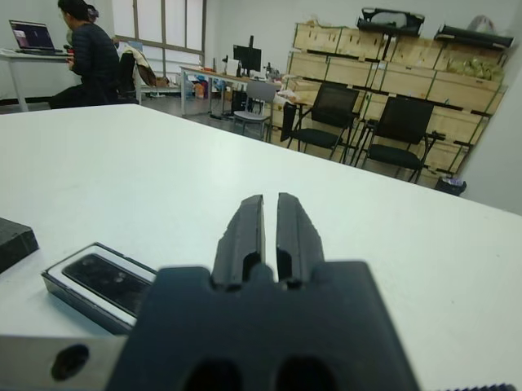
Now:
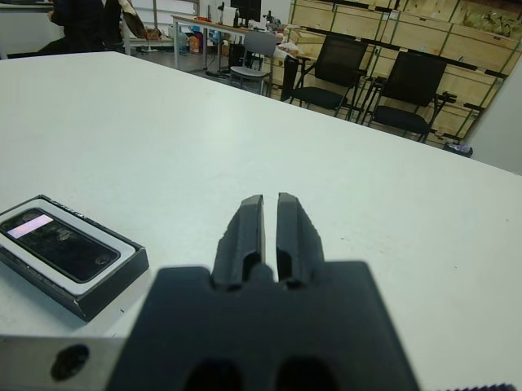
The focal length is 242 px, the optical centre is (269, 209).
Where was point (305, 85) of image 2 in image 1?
[303, 126]
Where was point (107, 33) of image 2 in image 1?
[121, 82]
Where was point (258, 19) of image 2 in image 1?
[258, 70]
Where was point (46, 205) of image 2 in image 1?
[100, 251]
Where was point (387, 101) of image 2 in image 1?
[380, 140]
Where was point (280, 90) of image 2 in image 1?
[279, 131]
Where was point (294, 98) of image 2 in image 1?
[293, 139]
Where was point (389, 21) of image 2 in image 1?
[378, 70]
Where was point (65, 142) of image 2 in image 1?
[103, 192]
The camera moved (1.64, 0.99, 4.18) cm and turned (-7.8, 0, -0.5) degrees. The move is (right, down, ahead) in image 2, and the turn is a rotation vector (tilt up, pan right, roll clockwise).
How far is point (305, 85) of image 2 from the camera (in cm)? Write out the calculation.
Same point in image 1: (303, 126)
Lens distortion: small
Corrected for the turn = (303, 126) rotated by (7.8, 0, 0.5) degrees = (306, 87)
Disparity in y = 87 - 85 = 2 px, too small to triangulate
Estimated depth ≈ 263.8 cm
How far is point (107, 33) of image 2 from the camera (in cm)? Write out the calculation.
Same point in image 1: (121, 82)
Lens distortion: small
Corrected for the turn = (121, 82) rotated by (7.8, 0, 0.5) degrees = (109, 35)
Disparity in x = 109 - 107 = 2 px, too small to triangulate
Estimated depth ≈ 198.9 cm
